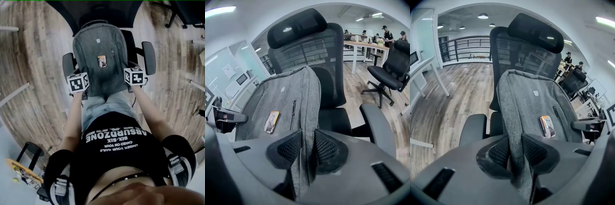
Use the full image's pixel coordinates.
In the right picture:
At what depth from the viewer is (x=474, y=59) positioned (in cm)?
218.1

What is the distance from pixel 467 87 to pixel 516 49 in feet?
4.54

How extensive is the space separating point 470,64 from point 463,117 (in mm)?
2147

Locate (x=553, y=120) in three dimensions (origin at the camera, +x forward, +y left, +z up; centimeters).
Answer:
(17.3, -13.7, -6.0)

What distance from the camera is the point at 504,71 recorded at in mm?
331

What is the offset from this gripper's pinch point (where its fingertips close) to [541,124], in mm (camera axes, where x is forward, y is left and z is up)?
(46, -65, -8)

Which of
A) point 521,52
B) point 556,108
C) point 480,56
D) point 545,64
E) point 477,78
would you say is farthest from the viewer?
point 480,56

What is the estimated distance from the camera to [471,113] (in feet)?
2.86

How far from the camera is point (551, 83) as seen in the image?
243 mm

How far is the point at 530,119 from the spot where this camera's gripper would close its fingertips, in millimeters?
58

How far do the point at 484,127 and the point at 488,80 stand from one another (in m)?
1.51

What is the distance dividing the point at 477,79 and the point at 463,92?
0.52 meters

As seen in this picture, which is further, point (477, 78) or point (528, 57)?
point (477, 78)

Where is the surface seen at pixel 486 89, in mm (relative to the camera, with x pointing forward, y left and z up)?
(1261, 564, 292)

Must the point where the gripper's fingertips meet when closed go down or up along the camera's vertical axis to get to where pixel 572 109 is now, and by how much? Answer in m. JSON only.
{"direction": "up", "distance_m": 0.029}

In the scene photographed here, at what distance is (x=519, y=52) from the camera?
0.29 m

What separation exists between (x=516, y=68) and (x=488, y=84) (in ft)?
3.97

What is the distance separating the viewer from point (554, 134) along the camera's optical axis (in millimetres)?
143

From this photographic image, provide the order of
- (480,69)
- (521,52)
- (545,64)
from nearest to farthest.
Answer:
(521,52), (545,64), (480,69)

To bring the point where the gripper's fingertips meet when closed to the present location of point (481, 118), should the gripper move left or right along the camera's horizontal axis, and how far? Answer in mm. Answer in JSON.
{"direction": "left", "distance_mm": 139}

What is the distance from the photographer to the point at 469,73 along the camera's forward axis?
1508 millimetres

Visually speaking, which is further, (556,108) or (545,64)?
(545,64)

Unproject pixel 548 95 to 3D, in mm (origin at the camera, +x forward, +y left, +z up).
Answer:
(221, -145, 31)

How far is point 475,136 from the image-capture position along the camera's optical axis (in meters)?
0.17

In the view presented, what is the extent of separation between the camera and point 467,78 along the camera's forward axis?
1374 mm

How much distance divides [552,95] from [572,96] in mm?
1408

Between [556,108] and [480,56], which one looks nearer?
[556,108]
